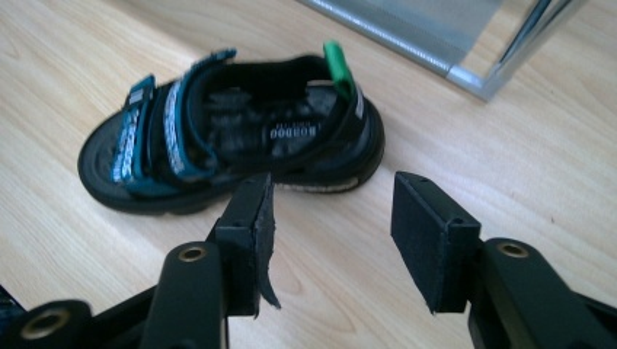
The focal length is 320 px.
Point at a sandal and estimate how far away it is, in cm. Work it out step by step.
Location: (280, 118)
Edges: (81, 149), (374, 108)
Span in the image = sqrt((374 - 81)^2 + (149 - 108)^2) = 296 px
True span ≈ 18.7 cm
Distance = focal length * true span / span in the image = 320 * 18.7 / 296 = 20.2 cm
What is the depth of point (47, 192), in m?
0.23
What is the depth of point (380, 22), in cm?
24.9
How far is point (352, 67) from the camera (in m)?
0.24
